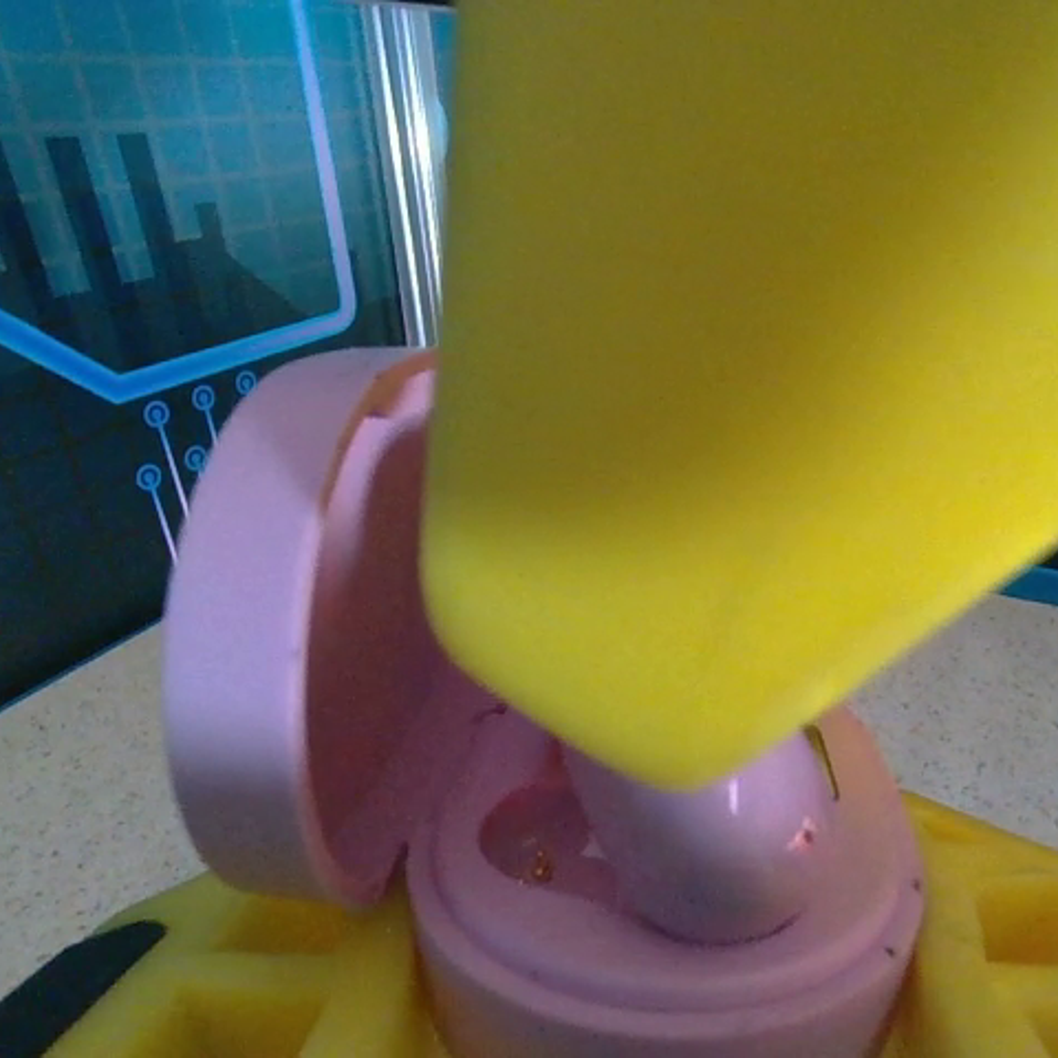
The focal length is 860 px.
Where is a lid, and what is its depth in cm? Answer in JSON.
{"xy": [309, 671], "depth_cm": 4.9}
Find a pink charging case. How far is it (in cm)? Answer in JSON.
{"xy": [342, 761], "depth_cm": 5.5}
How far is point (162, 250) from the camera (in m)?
0.554
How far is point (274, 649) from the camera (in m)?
0.044
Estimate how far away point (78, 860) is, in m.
0.391
